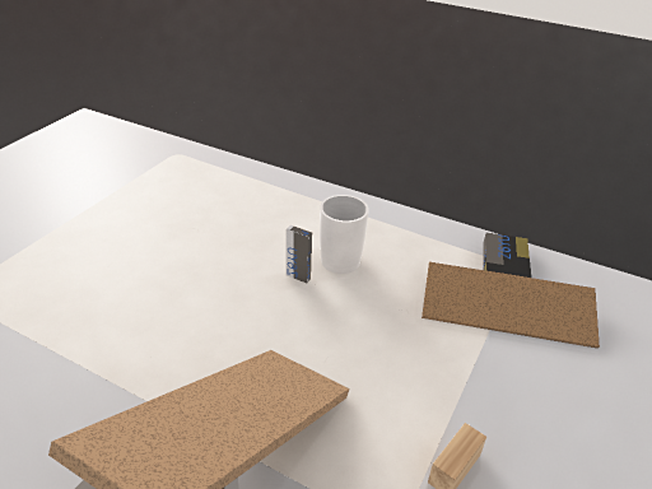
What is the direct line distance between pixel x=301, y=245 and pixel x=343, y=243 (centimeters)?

5

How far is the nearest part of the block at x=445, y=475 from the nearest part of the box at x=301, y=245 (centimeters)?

23

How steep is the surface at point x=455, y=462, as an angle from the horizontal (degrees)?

1

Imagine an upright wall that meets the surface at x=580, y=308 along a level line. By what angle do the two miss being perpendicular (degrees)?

16

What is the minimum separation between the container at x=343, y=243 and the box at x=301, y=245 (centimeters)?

2

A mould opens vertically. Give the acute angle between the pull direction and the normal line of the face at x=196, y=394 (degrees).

30

